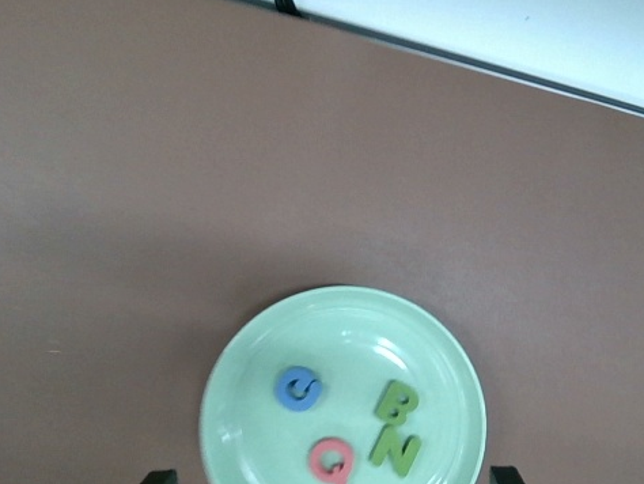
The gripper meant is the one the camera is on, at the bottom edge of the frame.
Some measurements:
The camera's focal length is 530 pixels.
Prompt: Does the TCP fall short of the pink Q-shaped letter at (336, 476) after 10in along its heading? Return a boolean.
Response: false

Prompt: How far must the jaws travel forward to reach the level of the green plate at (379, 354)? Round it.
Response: 9in

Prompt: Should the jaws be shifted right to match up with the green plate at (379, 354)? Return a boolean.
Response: true

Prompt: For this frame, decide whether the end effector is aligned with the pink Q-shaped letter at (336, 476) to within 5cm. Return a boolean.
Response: false

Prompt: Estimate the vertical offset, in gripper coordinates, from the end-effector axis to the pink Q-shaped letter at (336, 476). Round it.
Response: down by 4in

